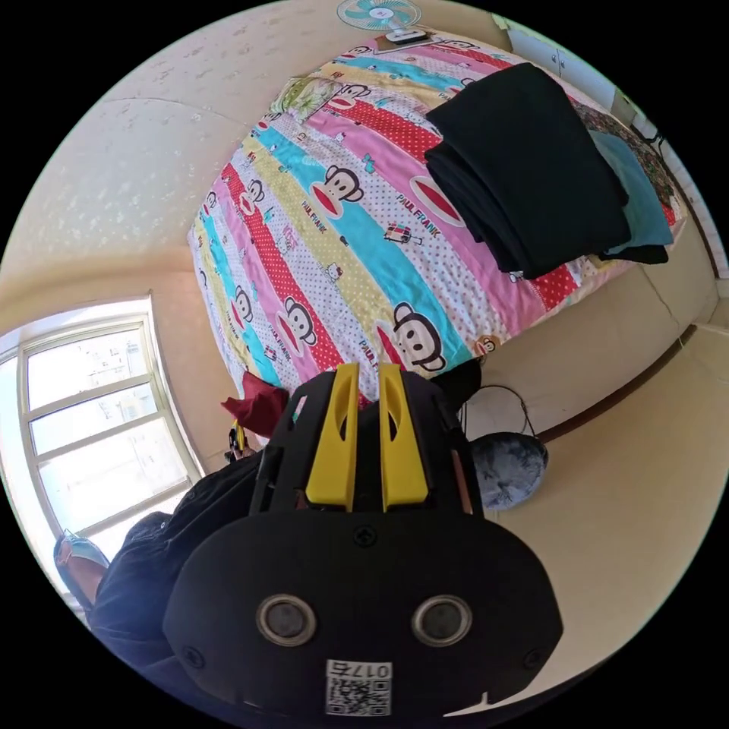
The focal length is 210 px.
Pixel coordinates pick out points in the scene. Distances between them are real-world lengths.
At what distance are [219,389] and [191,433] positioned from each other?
0.41 m

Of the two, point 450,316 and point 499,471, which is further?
point 499,471

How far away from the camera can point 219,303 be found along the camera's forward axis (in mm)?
1015

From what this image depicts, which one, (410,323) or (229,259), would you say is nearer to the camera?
(410,323)

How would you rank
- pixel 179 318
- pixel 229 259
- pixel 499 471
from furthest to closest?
pixel 179 318, pixel 229 259, pixel 499 471

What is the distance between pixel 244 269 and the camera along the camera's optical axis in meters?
0.83

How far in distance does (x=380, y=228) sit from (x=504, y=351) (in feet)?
2.77

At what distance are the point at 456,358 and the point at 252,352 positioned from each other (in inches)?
34.53

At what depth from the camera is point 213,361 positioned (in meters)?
1.50

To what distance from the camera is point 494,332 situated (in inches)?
17.71

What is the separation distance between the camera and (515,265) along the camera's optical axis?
34.4 cm

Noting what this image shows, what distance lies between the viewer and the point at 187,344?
1.39 metres

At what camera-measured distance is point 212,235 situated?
0.96 metres

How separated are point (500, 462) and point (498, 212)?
2.460 ft

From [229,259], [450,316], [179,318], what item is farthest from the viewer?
[179,318]

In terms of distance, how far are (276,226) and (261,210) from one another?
179mm

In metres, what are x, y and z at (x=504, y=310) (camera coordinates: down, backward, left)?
(-0.141, -0.419, -0.331)

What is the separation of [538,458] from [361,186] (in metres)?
1.07

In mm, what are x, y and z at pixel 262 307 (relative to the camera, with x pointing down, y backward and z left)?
(-272, -816, 425)

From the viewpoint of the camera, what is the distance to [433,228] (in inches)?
18.02

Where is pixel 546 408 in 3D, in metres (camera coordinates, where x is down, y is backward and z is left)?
(0.203, -0.890, -1.003)

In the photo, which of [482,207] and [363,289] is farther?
[363,289]

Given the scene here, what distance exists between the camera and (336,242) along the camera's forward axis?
587mm
